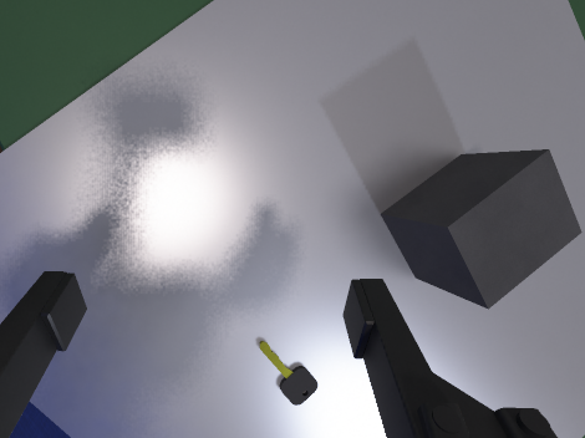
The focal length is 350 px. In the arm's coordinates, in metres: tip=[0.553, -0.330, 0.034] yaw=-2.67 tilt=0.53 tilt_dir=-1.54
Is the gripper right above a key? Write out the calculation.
Key: at (291, 378)
Going straight down, the gripper lands at: (188, 231)
Offset right in the picture ≈ 0.065 m
Offset up in the picture ≈ -0.097 m
Picture right, in the arm's axes = (cos(yaw), sin(yaw)) = (cos(-2.67), sin(-2.67)) = (-0.891, -0.454)
Picture up, in the arm's axes = (-sin(yaw), cos(yaw)) = (0.454, -0.891)
Move = offset right * picture right + offset up * picture up = 0.065 * (-0.891, -0.454) + (-0.097) * (0.454, -0.891) = (-0.102, 0.057) m
Goal = tip + move = (0.553, -0.330) + (-0.102, 0.057) = (0.451, -0.273) m
Distance to move = sqrt((-0.102)^2 + 0.057^2) = 0.117 m
Lined up (within 0.02 m)? 0.117 >= 0.02, so no
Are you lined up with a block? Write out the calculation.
Block: at (484, 223)
Going straight down, the gripper lands at: (188, 231)
Offset right in the picture ≈ 0.146 m
Offset up in the picture ≈ 0.011 m
Picture right, in the arm's axes = (cos(yaw), sin(yaw)) = (cos(-2.67), sin(-2.67)) = (-0.891, -0.454)
Picture up, in the arm's axes = (-sin(yaw), cos(yaw)) = (0.454, -0.891)
Move = offset right * picture right + offset up * picture up = 0.146 * (-0.891, -0.454) + 0.011 * (0.454, -0.891) = (-0.125, -0.076) m
Goal = tip + move = (0.553, -0.330) + (-0.125, -0.076) = (0.428, -0.406) m
Distance to move = sqrt((-0.125)^2 + (-0.076)^2) = 0.146 m
Lined up (within 0.02 m)? 0.146 >= 0.02, so no
